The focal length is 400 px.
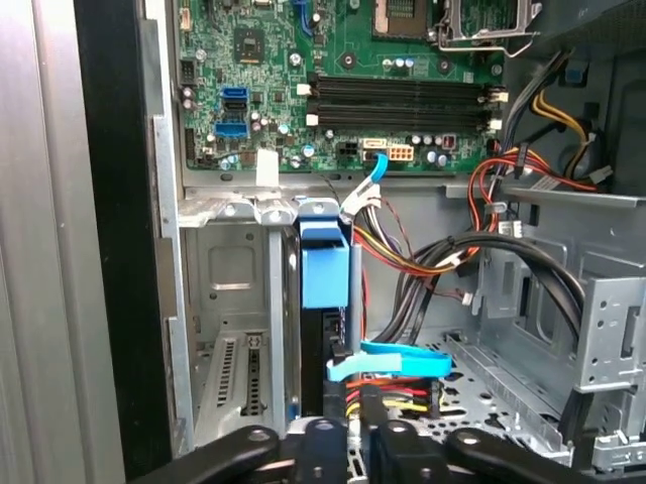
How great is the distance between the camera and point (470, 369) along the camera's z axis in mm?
313

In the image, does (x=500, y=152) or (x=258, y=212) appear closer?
(x=258, y=212)

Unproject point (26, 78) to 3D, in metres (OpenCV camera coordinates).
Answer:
(-0.210, -0.120, 0.280)

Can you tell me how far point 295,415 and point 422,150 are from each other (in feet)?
0.725

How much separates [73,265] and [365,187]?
235mm

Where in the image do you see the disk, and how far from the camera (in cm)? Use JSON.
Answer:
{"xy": [325, 277], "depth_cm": 17.6}

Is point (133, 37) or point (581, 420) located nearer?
point (133, 37)

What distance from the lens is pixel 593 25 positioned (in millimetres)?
254

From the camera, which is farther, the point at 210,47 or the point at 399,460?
the point at 210,47

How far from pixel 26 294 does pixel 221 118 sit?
0.206 metres

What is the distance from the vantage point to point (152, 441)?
0.159 m

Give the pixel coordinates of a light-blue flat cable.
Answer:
(394,359)

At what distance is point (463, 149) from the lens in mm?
324

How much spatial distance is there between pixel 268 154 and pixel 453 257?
0.155 m

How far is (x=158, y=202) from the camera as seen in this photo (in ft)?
0.488

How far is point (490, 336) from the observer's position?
1.142 feet

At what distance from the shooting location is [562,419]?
0.765 feet

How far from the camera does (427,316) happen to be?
36.5 cm

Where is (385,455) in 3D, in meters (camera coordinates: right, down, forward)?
(0.016, 0.054, 0.102)
